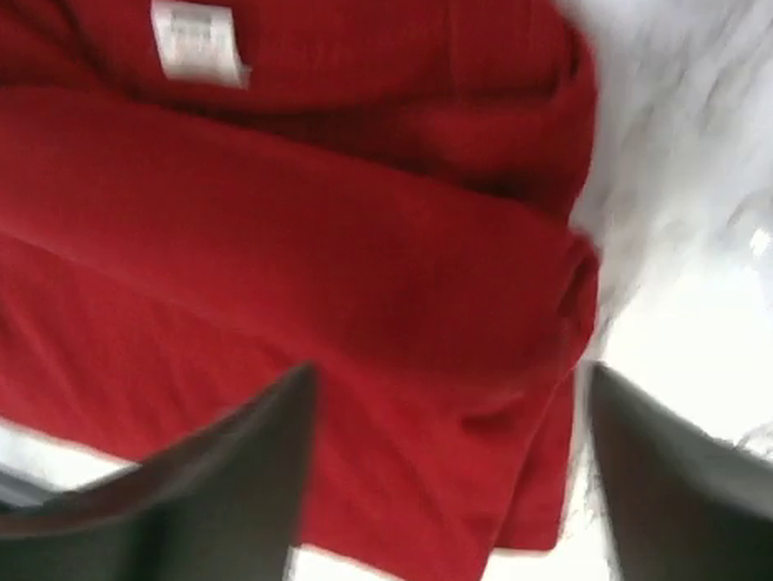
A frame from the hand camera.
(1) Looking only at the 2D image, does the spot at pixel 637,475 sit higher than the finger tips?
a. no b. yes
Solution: a. no
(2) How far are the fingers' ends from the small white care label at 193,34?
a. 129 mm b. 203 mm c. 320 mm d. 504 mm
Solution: a. 129 mm
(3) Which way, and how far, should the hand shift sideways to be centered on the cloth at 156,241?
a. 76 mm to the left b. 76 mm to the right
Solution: a. 76 mm to the left
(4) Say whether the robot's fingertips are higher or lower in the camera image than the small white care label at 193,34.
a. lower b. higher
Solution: a. lower
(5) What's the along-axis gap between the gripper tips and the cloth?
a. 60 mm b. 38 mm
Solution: b. 38 mm
